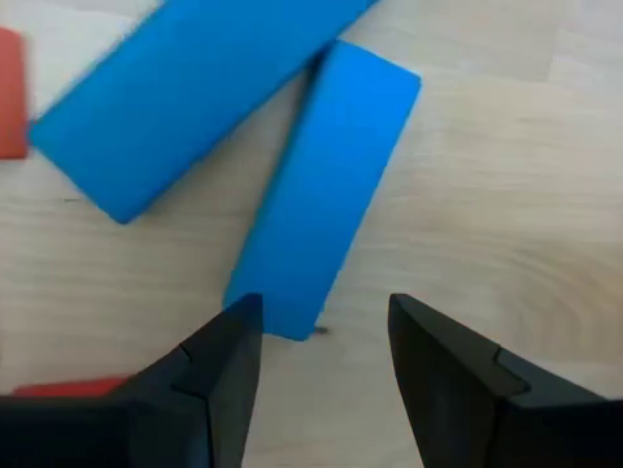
Would 'it's to the right of the blue bar block seen at <365, 91>' be a correct hint for locating the long blue block seen at <212, 53> in this photo?
no
Viewed from the camera, which direction does the blue bar block seen at <365, 91> move if it trades places with the long blue block seen at <212, 53>: right or left?
left
